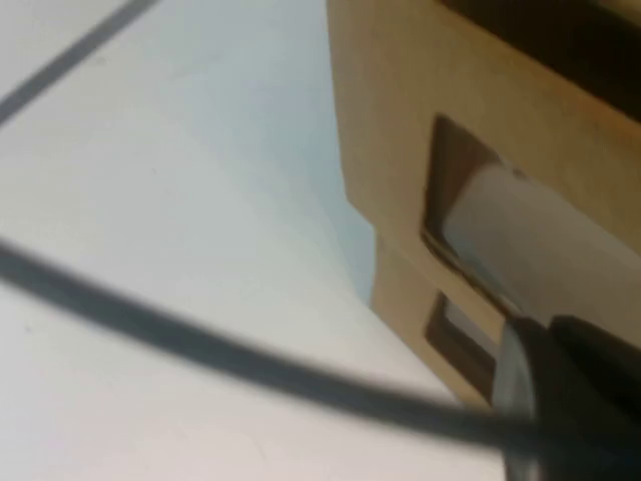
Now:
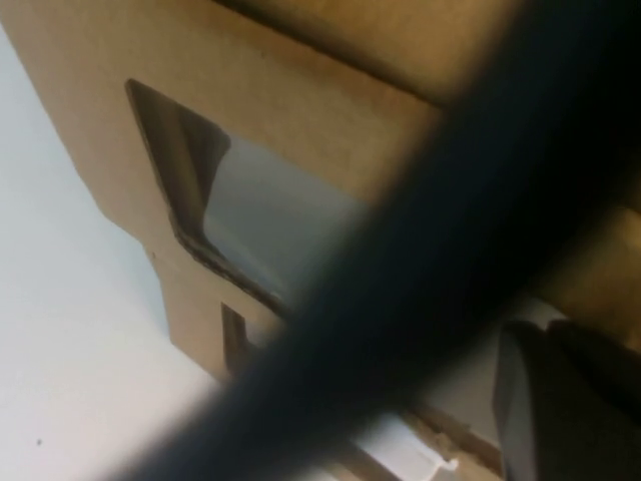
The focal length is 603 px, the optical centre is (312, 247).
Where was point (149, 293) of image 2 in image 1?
[354, 266]
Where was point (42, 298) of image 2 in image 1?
[262, 257]
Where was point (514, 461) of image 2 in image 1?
on the gripper
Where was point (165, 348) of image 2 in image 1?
[367, 318]
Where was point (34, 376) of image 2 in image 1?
[253, 324]
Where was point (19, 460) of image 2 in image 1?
[238, 394]
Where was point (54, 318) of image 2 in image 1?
[271, 276]
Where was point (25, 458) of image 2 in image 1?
[243, 393]
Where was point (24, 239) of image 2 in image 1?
[248, 204]
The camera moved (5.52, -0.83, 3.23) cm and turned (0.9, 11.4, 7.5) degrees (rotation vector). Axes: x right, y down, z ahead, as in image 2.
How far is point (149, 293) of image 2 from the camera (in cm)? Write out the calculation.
In image 1: (354, 266)
Lens distortion: small
Without the rotation = (354, 266) rotated by (-0.9, -11.4, -7.5) degrees = (237, 278)
Disparity in x = 237 - 149 = 88 px
Pixels from centre = 237 - 312 = -75 px
Depth = (focal length · move right - pixels from centre · move ahead) / disparity = (603 · 5.52 - (-75) · 3.23) / 88 = (3328.56 - (-242.25)) / 88 = 3570.81 / 88 = 40.6 cm
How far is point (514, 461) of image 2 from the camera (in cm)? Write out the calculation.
In image 1: it moves with the camera, so can't triangulate
Depth by eye ≈ 10.6 cm
